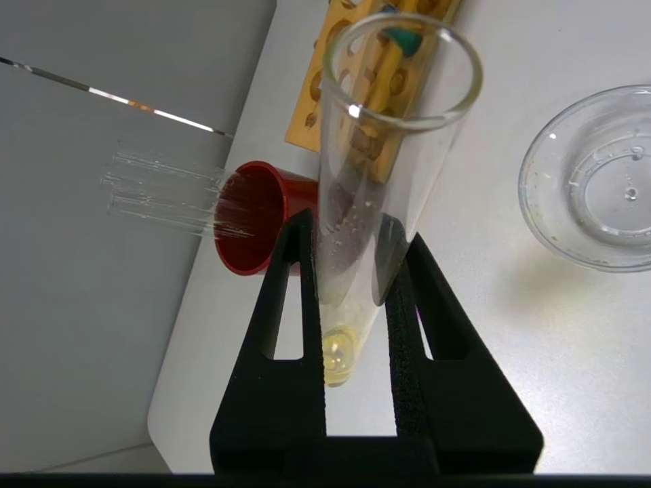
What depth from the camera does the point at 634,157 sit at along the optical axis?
241 mm

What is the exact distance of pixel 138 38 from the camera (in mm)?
381

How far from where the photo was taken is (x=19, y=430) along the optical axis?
0.447 metres

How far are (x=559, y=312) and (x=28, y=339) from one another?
460 millimetres

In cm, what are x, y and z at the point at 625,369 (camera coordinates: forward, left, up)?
(23.5, -15.8, -6.6)

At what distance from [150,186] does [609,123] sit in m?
0.384

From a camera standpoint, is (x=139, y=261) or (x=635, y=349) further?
(x=139, y=261)

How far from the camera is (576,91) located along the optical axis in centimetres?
26.3

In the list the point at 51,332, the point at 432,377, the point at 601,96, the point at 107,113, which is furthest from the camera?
the point at 51,332

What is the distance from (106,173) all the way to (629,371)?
42.9cm

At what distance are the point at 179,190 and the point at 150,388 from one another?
10.29 inches

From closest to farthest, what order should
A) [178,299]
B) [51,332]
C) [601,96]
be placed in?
[601,96], [51,332], [178,299]

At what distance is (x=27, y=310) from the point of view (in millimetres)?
407

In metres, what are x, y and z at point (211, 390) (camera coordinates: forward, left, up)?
(0.467, 0.123, -0.158)

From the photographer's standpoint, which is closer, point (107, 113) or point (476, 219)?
point (476, 219)

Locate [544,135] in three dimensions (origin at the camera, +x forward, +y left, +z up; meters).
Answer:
(0.271, -0.134, 0.067)

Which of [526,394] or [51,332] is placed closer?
[526,394]

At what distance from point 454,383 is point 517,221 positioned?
0.227 m

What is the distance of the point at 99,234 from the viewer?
0.426 meters

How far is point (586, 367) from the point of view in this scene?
0.809ft

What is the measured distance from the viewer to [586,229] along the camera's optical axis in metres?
0.251

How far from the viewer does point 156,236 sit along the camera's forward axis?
46.9 cm

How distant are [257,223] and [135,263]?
20.3 centimetres
